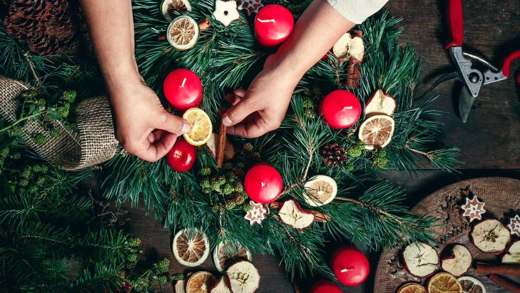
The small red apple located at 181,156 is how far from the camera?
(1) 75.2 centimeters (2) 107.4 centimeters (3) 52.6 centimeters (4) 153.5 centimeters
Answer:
(3)
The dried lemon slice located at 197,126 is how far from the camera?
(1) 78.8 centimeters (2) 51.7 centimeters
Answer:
(2)
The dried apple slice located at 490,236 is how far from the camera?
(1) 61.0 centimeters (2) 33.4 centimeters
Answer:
(1)
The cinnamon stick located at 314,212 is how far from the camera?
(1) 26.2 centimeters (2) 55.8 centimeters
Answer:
(2)
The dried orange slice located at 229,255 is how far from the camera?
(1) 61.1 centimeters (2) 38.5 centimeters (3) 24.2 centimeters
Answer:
(1)
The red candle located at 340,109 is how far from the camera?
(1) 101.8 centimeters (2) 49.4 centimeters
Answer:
(2)
